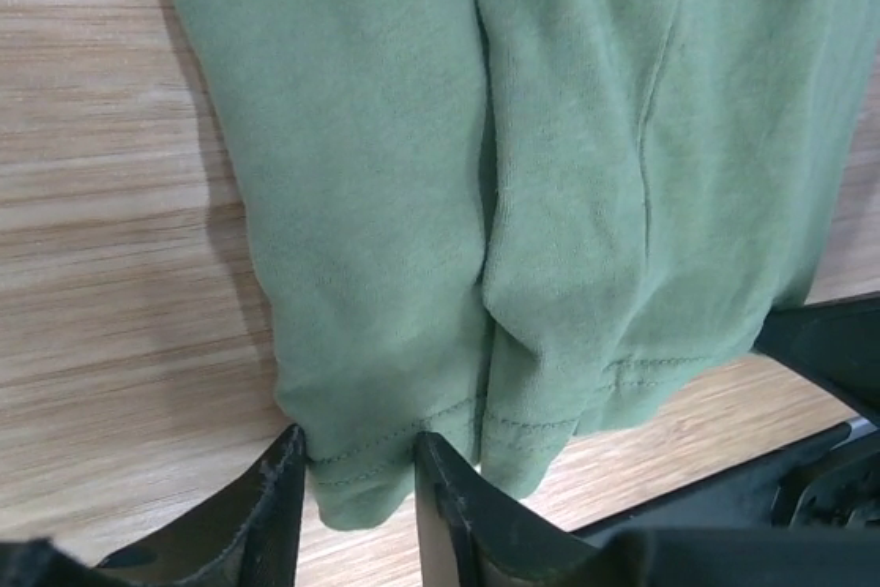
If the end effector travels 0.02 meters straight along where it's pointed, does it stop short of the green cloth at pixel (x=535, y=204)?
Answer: Yes
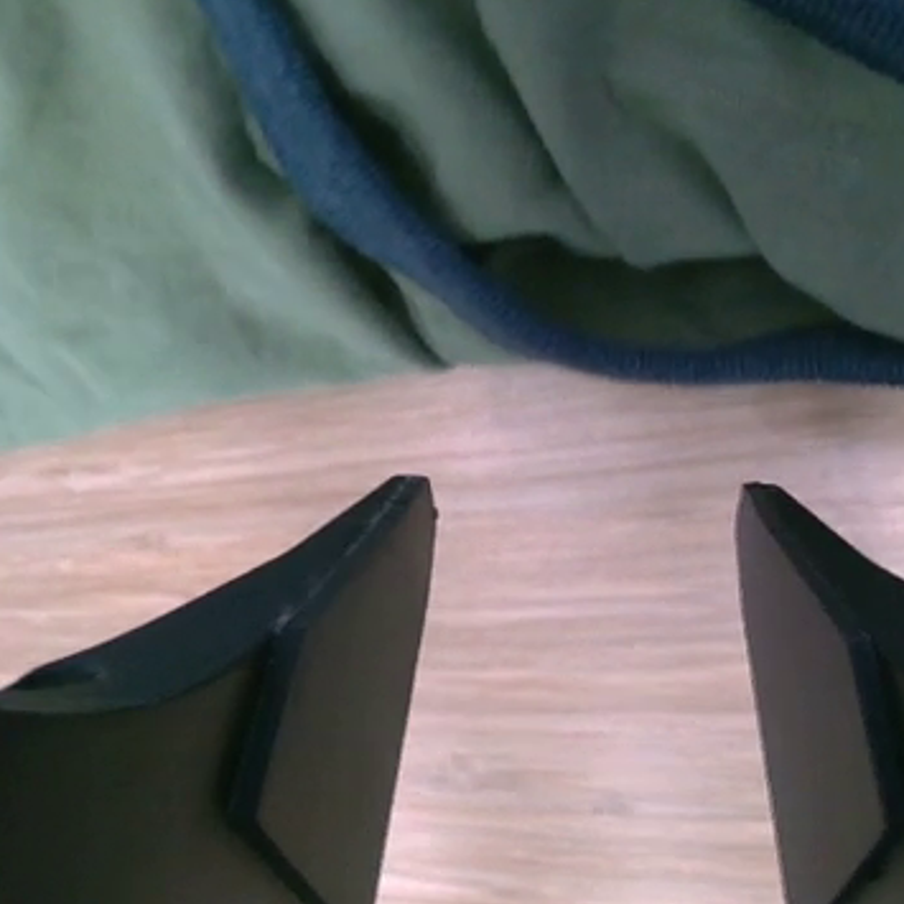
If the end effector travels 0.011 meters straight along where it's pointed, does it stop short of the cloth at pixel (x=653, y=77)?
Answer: Yes
